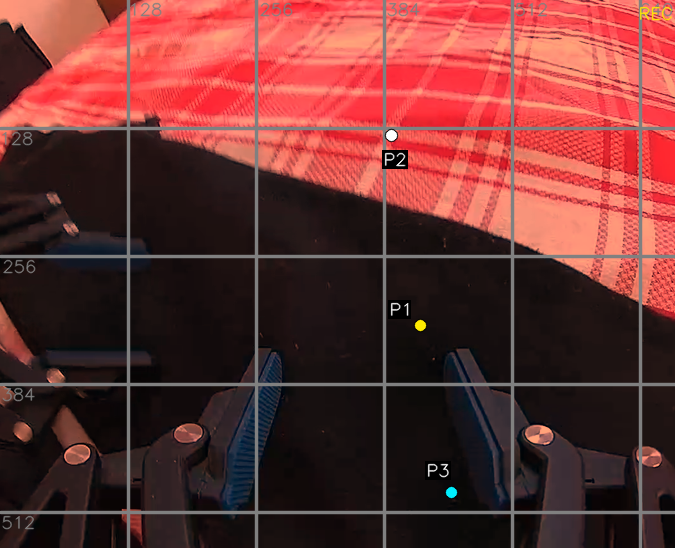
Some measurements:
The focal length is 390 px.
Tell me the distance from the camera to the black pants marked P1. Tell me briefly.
Depth: 0.129 m.
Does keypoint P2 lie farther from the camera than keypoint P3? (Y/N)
Y
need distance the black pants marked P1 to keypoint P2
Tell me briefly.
~0.107 m
